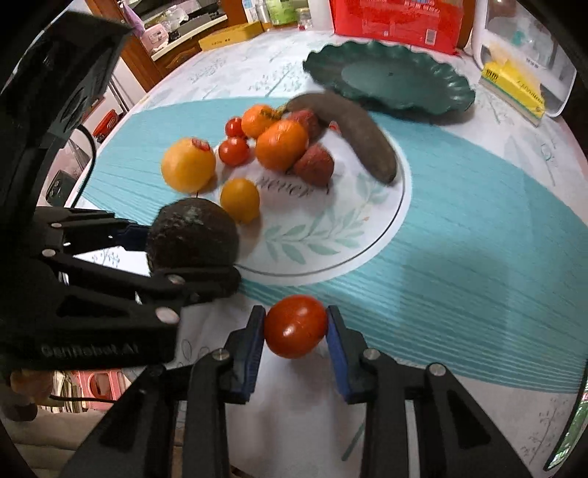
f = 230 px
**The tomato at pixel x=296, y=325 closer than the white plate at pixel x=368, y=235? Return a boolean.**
True

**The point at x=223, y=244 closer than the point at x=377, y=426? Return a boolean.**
False

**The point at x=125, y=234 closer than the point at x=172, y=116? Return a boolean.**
True

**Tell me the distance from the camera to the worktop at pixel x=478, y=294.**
Approximately 12.3 cm.

